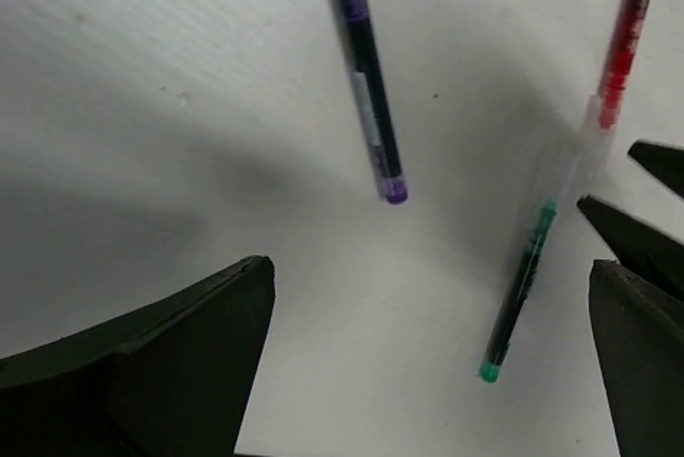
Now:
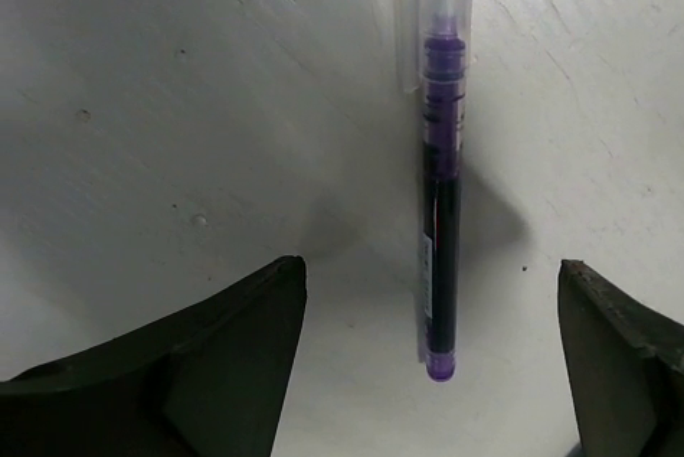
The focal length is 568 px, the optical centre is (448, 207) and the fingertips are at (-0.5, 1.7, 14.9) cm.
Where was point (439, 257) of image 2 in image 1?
[373, 87]
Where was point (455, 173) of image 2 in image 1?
[366, 13]
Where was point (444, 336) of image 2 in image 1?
[392, 159]
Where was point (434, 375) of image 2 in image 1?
[391, 200]
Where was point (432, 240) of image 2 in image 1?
[364, 73]
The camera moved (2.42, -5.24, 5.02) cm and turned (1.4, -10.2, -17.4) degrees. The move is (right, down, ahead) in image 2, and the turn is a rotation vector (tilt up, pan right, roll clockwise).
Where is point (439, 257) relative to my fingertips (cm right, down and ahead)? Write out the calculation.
In image 1: (373, 87)
Lens distortion: small
Without the rotation = (373, 87) rotated by (-1.4, 10.2, 17.4) degrees = (510, 100)
Parallax in y = 100 - 257 = -157 px
Pixels from centre = 100 - 207 = -107 px
Depth = (focal length · move down - pixels from centre · move ahead) / parallax = (568 · (-5.24) - (-107) · 5.02) / (-157) = (-2976.32 - (-537.14)) / (-157) = -2439.18 / (-157) = 15.5 cm
Right of the camera = (x - centre x) · depth / focal length = (439 - 448) · 15.5 / 568 = -0.2 cm
Down from the camera = (y - centre y) · depth / focal length = (257 - 207) · 15.5 / 568 = 1.4 cm
Offset = (right, down, depth) - fingertips = (-0.2, 1.4, 15.5) - (-0.5, 1.7, 14.9) = (0.3, -0.3, 0.6) cm
Is that point where the fingertips would close? maybe
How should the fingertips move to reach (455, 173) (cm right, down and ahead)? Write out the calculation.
In image 1: (366, 13)
Lens distortion: small
Without the rotation = (366, 13) rotated by (-1.4, 10.2, 17.4) degrees = (525, 28)
Parallax in y = 28 - 173 = -145 px
Pixels from centre = 28 - 207 = -179 px
Depth = (focal length · move down - pixels from centre · move ahead) / parallax = (568 · (-5.24) - (-179) · 5.02) / (-145) = (-2976.32 - (-898.58)) / (-145) = -2077.74 / (-145) = 14.3 cm
Right of the camera = (x - centre x) · depth / focal length = (455 - 448) · 14.3 / 568 = 0.2 cm
Down from the camera = (y - centre y) · depth / focal length = (173 - 207) · 14.3 / 568 = -0.9 cm
Offset = (right, down, depth) - fingertips = (0.2, -0.9, 14.3) - (-0.5, 1.7, 14.9) = (0.7, -2.6, -0.6) cm
Is that point where the fingertips would close? no
